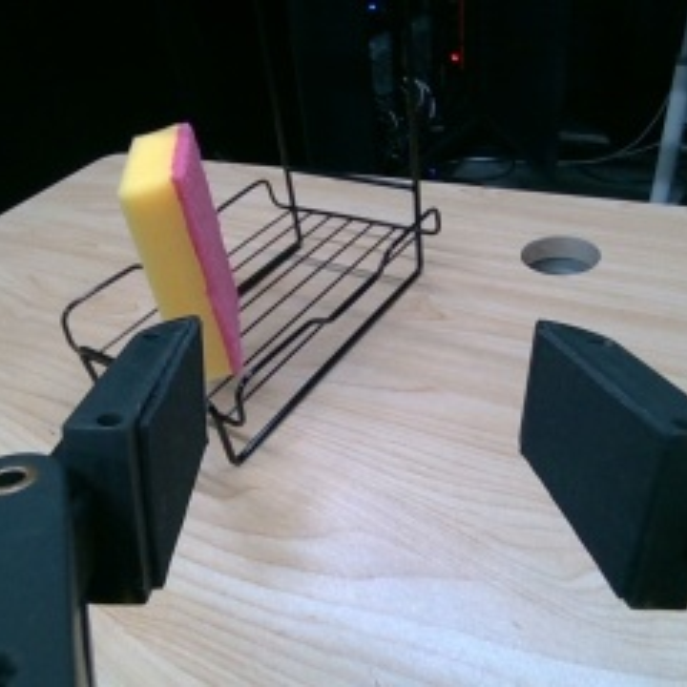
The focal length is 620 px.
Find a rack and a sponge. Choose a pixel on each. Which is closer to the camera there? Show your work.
Rack: pixel (324, 264), depth ≈ 45.9 cm
Sponge: pixel (170, 210), depth ≈ 25.9 cm
Compare the depths: 25.9 < 45.9
Closer to the camera: sponge
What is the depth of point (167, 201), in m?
0.26
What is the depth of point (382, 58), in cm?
173.6
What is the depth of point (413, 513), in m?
0.28
